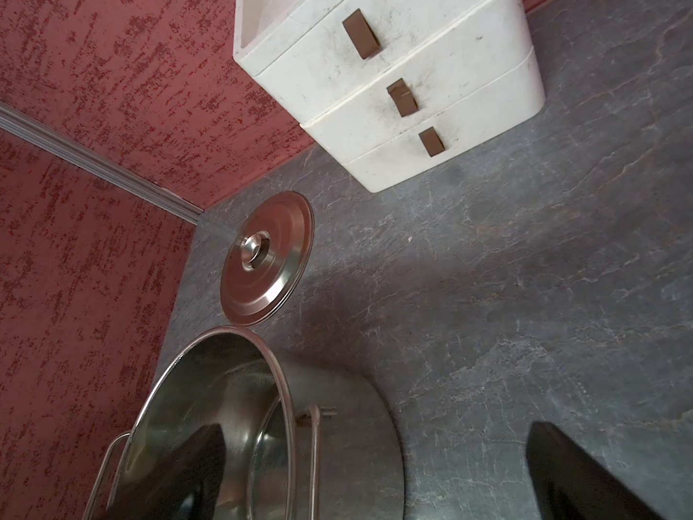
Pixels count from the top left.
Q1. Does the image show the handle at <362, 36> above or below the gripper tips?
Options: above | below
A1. above

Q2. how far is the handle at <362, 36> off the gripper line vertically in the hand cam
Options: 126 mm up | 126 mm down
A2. 126 mm up

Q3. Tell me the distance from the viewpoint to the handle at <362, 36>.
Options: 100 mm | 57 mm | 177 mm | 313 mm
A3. 313 mm

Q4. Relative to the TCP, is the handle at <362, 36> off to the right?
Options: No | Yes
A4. No

